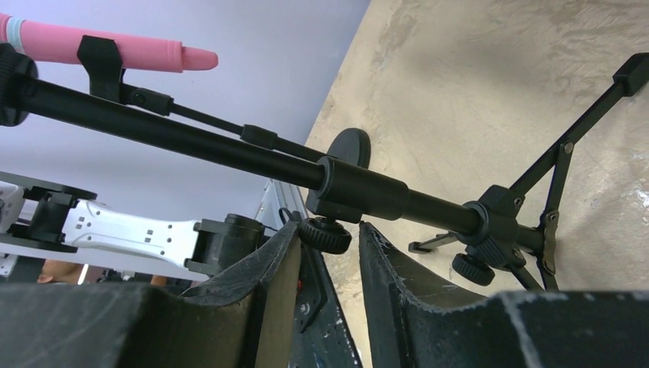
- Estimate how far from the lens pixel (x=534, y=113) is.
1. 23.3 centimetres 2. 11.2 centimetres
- 1. 23.3 centimetres
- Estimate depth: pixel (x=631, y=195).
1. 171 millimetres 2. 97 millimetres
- 1. 171 millimetres
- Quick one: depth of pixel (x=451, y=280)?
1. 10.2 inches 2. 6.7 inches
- 1. 10.2 inches
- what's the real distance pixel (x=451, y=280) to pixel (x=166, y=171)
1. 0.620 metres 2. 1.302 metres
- 1. 0.620 metres
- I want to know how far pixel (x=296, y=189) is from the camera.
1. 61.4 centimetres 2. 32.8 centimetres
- 1. 61.4 centimetres
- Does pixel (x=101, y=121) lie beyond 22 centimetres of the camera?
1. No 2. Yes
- 1. No
